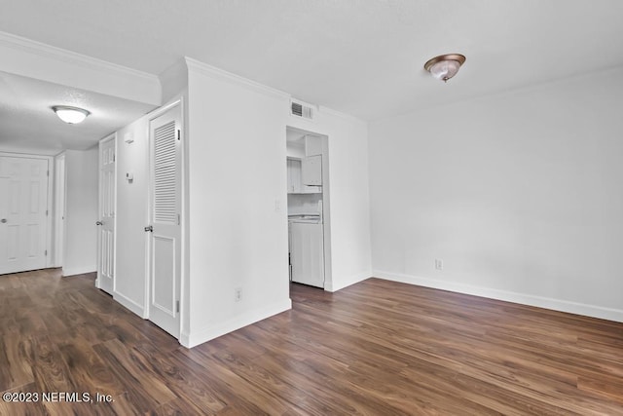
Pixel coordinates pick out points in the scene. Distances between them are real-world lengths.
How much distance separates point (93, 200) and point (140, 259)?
2996mm

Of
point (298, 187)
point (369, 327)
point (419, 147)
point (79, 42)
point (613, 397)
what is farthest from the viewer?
point (298, 187)

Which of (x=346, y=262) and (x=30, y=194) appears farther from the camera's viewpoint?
(x=30, y=194)

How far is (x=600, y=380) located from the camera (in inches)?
74.9

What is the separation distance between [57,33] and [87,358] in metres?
2.38

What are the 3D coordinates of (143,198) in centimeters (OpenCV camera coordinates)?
(-177, -10, 309)

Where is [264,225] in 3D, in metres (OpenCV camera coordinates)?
(-0.49, 0.18, 3.08)

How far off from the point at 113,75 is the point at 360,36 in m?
2.10

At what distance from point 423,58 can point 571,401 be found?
2.62 metres

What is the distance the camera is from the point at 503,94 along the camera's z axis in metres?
3.39

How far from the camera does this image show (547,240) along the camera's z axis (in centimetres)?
318

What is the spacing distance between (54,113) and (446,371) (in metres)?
4.17

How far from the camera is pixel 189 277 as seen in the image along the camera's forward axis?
97.4 inches

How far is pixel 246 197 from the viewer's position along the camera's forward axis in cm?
290

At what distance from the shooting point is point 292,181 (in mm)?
5234

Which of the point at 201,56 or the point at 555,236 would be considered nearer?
the point at 201,56

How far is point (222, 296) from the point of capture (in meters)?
2.68

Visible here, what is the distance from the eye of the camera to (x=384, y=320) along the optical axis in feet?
9.64

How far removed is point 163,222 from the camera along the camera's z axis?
9.30 feet

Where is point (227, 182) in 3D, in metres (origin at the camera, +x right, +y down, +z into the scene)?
(-0.79, -0.24, 2.74)

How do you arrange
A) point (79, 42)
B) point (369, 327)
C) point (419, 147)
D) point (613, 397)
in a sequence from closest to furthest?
point (613, 397) < point (79, 42) < point (369, 327) < point (419, 147)

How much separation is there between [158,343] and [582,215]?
167 inches

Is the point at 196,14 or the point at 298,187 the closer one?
the point at 196,14
